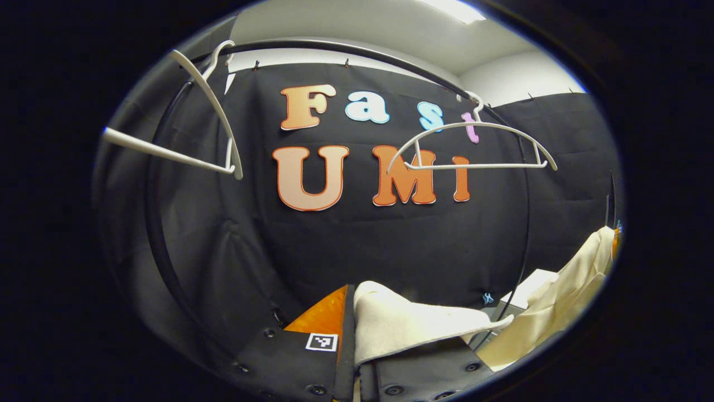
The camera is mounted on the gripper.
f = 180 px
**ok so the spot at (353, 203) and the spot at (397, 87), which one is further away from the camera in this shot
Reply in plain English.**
Ranking the spot at (353, 203) and the spot at (397, 87) by depth, the farther comes out as the spot at (397, 87).

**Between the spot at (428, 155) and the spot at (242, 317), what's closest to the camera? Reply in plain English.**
In the comparison between the spot at (428, 155) and the spot at (242, 317), the closer to the camera is the spot at (242, 317).

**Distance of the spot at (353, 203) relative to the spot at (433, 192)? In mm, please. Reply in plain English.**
Straight-line distance, the spot at (433, 192) to the spot at (353, 203): 419 mm.

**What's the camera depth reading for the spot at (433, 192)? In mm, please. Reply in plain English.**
The spot at (433, 192) is at a depth of 849 mm.

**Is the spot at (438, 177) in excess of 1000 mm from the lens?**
No.

